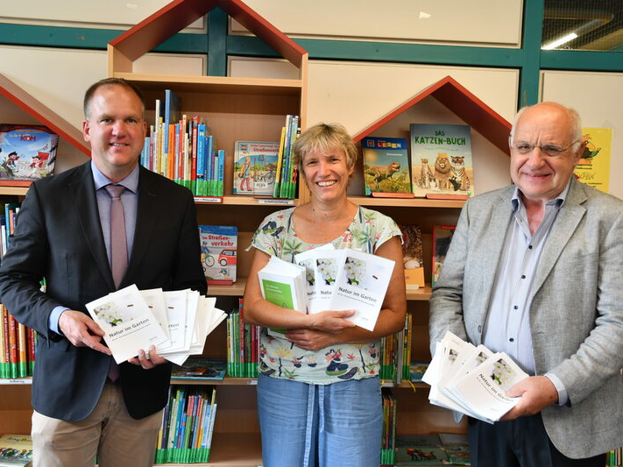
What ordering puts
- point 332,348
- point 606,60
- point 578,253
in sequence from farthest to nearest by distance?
point 606,60 → point 332,348 → point 578,253

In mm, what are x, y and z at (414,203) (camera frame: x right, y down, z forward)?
(562, -162, 2792)

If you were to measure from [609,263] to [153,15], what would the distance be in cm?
233

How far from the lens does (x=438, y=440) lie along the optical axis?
3.16 m

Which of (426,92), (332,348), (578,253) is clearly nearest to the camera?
(578,253)

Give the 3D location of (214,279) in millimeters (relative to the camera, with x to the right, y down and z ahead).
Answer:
(-536, 252, 2868)

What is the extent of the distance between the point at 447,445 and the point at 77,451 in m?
2.11

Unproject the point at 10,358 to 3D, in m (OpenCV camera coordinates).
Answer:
(-1.56, 0.65, 2.72)

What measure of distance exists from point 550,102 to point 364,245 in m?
0.88

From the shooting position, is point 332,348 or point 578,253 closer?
point 578,253

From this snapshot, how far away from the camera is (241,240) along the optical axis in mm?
3160

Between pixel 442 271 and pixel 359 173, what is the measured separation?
1.14 meters

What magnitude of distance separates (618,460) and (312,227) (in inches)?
90.7

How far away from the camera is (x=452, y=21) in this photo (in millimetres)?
3169

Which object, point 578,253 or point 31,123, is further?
point 31,123

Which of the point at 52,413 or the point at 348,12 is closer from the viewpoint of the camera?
the point at 52,413

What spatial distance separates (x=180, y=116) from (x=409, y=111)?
4.51ft

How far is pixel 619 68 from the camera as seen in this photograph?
3.20 metres

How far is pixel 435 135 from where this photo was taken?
307 cm

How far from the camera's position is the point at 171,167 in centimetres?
271

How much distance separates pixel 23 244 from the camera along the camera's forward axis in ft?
6.11

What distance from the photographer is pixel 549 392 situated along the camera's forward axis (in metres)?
1.69

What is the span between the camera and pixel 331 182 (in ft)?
6.92
